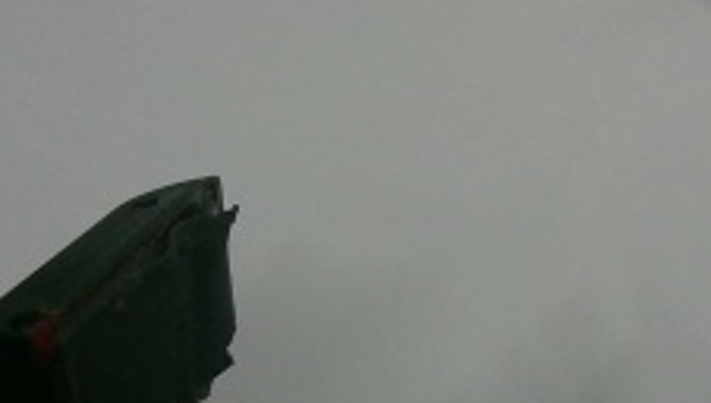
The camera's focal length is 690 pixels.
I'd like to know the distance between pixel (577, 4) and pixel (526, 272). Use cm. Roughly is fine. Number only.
14
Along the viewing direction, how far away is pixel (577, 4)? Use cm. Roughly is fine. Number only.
27
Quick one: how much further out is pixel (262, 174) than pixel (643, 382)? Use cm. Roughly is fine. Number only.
3
